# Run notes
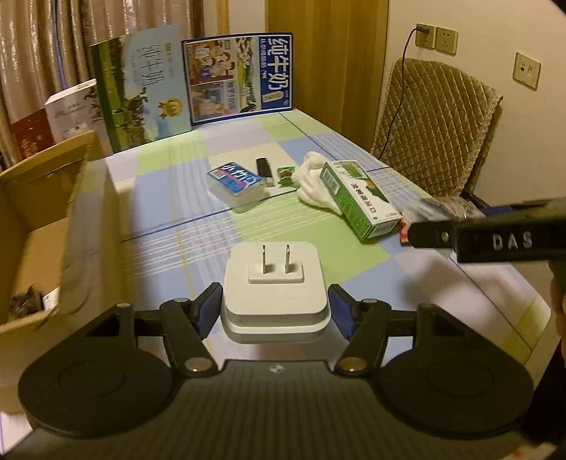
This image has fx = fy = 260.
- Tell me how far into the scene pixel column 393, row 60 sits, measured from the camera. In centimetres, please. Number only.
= 80.2
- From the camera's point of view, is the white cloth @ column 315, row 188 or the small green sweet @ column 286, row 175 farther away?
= small green sweet
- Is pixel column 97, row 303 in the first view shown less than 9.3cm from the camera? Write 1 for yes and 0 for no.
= 0
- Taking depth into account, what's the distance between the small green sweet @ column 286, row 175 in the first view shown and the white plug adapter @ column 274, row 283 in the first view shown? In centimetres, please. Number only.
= 29.7
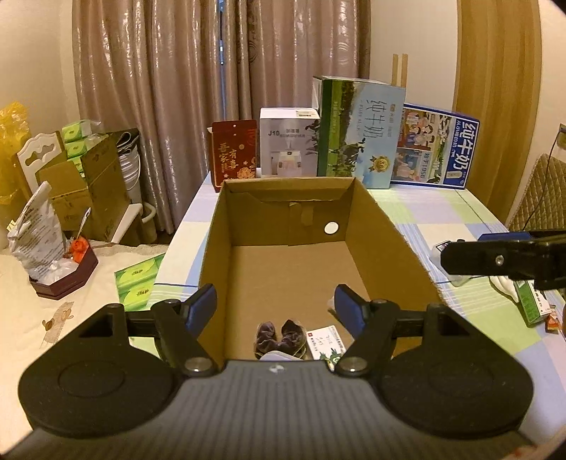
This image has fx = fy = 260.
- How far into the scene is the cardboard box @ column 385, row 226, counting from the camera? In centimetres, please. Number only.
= 31.7
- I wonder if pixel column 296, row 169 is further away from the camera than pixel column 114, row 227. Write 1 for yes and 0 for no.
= 0
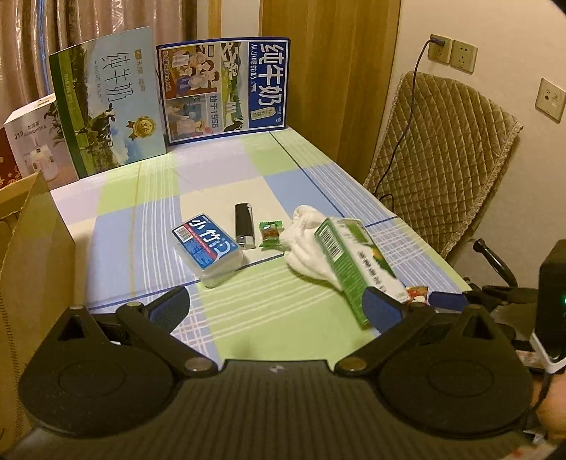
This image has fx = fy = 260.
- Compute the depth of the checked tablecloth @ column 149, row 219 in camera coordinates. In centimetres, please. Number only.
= 36.0
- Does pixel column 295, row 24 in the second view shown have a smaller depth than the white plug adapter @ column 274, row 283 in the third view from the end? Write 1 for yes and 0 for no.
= 0
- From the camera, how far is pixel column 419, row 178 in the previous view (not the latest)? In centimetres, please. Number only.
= 67.2
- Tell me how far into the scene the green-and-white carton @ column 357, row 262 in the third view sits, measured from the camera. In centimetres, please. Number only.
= 24.2
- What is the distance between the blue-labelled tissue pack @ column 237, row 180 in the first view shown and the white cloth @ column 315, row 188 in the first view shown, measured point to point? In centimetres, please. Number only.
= 10.9
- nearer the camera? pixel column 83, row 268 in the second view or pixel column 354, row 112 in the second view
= pixel column 354, row 112 in the second view
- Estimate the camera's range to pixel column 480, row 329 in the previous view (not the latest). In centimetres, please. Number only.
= 29.2
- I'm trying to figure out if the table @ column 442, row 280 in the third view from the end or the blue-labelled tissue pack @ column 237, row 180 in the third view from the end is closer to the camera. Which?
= table
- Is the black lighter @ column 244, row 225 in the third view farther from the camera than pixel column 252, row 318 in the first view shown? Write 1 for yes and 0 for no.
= 1
